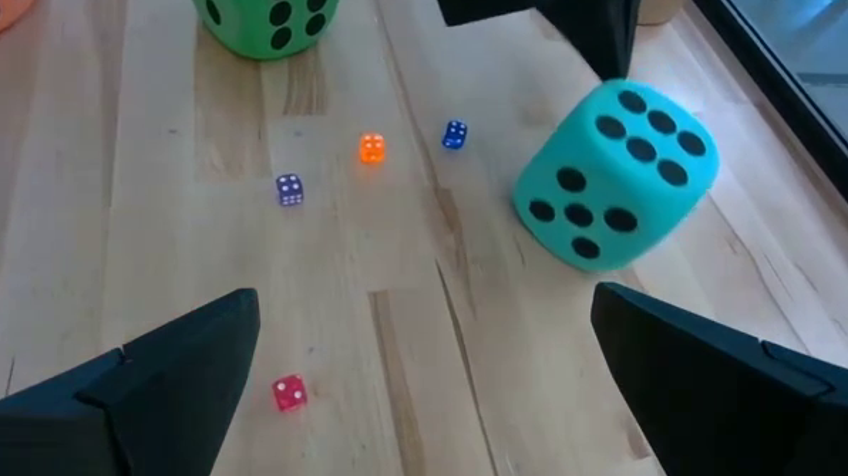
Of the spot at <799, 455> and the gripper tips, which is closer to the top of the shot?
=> The gripper tips are nearer the top of the shot than the spot at <799, 455>.
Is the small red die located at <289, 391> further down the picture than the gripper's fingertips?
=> Yes.
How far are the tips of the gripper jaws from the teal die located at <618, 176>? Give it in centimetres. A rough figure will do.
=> Around 16 cm, I'd say.
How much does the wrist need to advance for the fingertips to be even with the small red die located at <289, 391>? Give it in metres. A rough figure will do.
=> The small red die located at <289, 391>: 0.08 m.
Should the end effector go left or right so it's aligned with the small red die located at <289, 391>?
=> That's left.
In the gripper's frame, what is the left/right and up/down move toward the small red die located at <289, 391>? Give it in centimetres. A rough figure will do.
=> Shift 6 cm left and 9 cm down.
